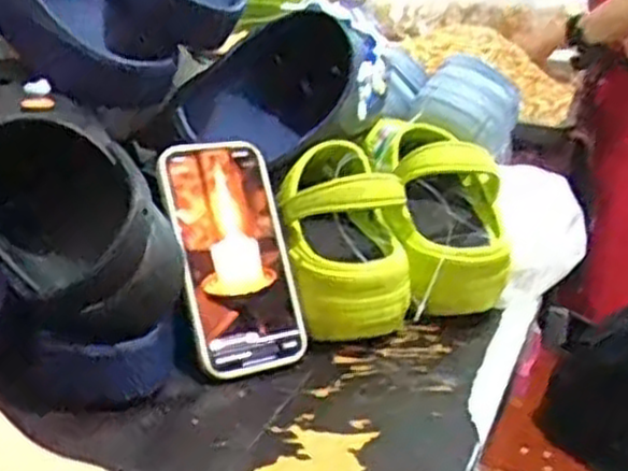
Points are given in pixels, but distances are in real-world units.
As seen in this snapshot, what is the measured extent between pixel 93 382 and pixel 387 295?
21.5 centimetres

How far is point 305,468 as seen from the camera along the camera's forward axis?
50.6 cm

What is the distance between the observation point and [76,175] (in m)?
0.557

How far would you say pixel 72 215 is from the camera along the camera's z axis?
56.2 cm

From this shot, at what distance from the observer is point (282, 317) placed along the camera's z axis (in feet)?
1.995

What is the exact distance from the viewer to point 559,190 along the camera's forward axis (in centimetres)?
81.9

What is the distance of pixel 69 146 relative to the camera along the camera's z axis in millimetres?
556

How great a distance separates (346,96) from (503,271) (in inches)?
8.06

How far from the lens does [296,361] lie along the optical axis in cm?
60.2

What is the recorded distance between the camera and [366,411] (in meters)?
0.562

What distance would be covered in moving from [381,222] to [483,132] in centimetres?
21.2

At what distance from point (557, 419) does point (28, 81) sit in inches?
42.26

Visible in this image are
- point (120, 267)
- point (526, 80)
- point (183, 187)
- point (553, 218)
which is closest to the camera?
point (120, 267)

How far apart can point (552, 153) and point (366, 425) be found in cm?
91.9

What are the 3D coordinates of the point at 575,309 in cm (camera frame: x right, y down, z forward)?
(50.1, 14.1, 161.8)

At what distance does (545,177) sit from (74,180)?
0.466 metres

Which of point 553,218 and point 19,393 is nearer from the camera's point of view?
point 19,393

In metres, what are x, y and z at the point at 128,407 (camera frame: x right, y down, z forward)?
(-0.119, 0.110, 0.549)

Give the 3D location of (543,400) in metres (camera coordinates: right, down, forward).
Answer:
(0.364, 0.262, 1.343)

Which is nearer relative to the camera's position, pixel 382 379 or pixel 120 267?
pixel 120 267

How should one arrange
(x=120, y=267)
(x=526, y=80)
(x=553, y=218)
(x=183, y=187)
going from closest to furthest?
1. (x=120, y=267)
2. (x=183, y=187)
3. (x=553, y=218)
4. (x=526, y=80)

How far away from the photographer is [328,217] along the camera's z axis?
655 millimetres

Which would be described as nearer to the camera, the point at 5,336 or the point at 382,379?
the point at 5,336
